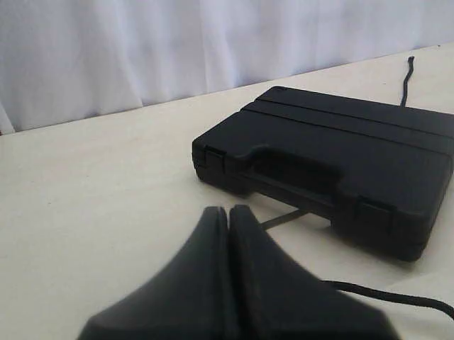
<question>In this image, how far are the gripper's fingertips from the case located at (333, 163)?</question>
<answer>263 mm.</answer>
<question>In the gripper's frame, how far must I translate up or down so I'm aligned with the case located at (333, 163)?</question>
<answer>Down: 62 mm.</answer>
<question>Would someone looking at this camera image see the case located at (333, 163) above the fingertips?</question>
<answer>Yes.</answer>
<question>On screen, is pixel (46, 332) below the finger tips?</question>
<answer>Yes.</answer>
